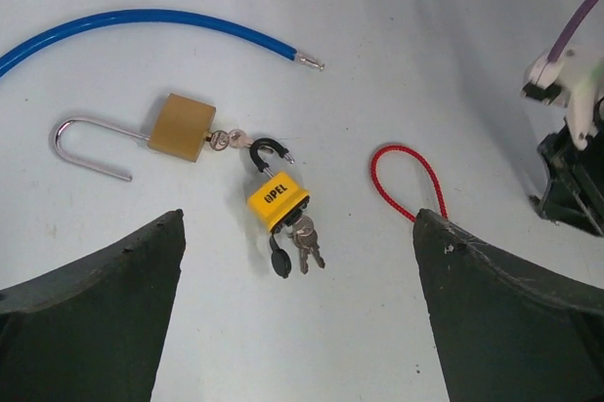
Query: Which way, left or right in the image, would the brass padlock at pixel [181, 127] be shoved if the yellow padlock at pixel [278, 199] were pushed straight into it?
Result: left
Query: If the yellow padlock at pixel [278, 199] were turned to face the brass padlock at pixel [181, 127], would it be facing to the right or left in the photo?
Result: left
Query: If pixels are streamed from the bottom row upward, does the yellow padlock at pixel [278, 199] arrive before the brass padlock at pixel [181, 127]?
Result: yes
